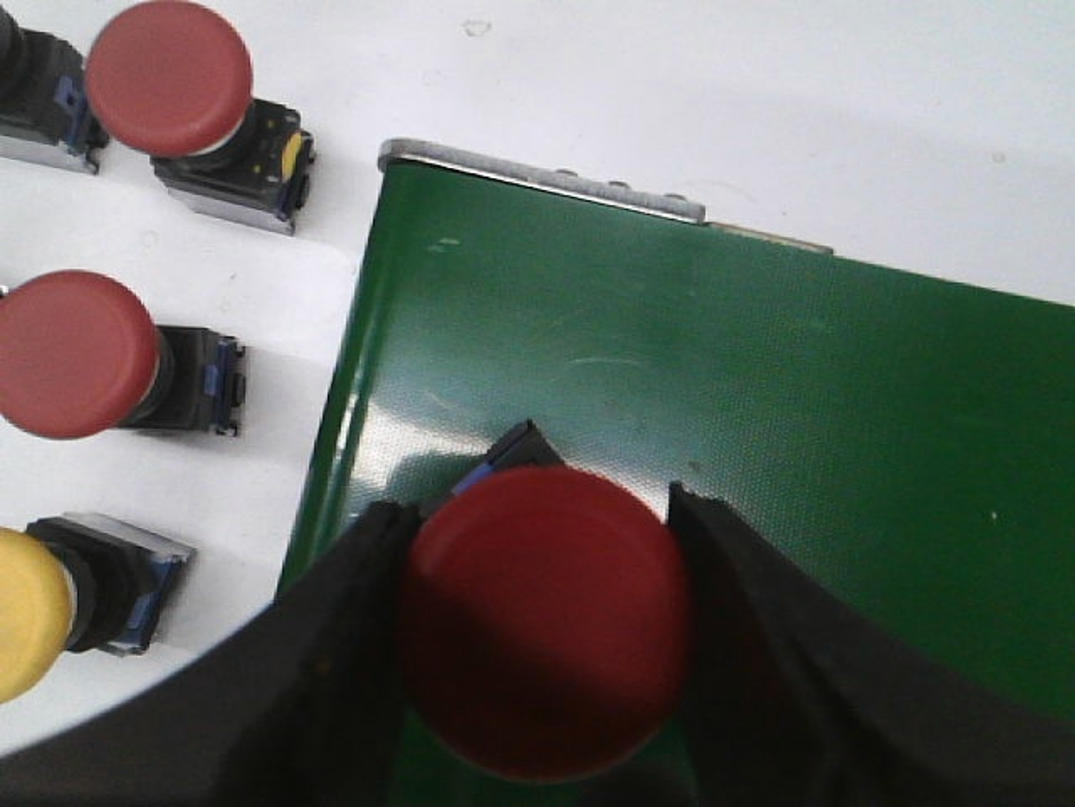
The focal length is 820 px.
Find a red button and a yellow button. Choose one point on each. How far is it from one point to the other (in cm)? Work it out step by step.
Red button: pixel (76, 332), depth ~ 18.3 cm
Yellow button: pixel (36, 589), depth ~ 17.7 cm
Offset across the image ~ 5.5 cm
Depth offset = 18.3 - 17.7 = 0.6 cm
Straight-line distance = sqrt(offset across the image**2 + depth offset**2) = sqrt(5.5**2 + 0.6**2) = 5.5 cm
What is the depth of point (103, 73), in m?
0.192
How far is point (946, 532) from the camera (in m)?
0.193
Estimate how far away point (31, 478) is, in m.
0.252
